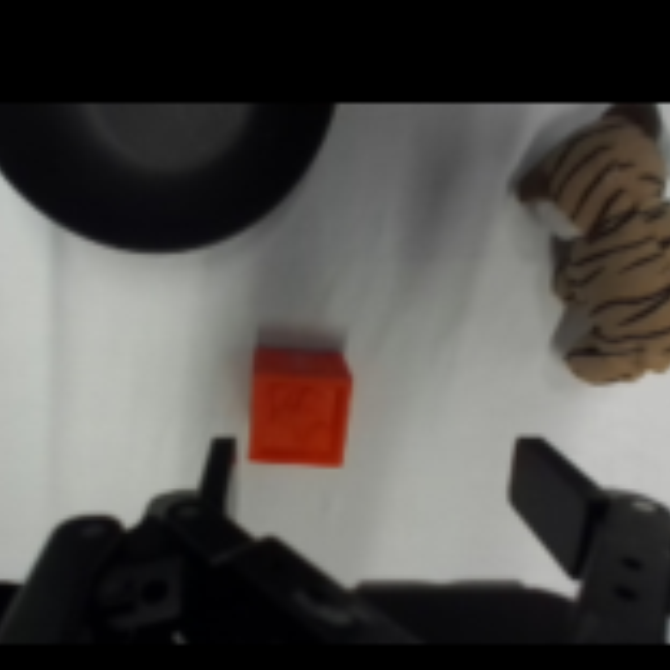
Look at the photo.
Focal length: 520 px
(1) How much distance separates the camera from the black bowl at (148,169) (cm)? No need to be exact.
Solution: approximately 30 cm
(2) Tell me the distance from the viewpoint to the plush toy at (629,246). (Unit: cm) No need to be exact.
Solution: approximately 27 cm
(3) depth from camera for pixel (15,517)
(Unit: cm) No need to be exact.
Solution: approximately 35 cm
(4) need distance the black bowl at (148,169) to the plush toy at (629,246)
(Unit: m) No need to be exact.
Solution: approximately 0.26 m
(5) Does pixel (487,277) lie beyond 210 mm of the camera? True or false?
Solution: true
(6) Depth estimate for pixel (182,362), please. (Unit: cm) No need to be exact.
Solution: approximately 33 cm
